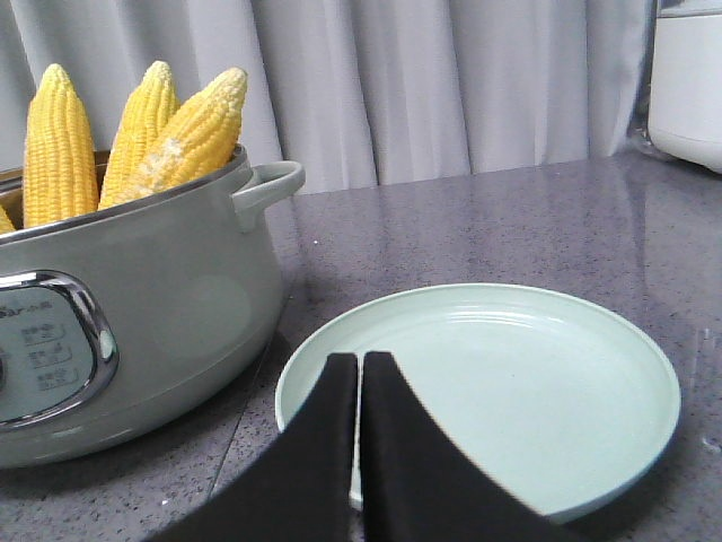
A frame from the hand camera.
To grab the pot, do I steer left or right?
left
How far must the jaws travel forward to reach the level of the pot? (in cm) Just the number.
14.4
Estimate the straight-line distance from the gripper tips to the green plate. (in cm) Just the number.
21.1
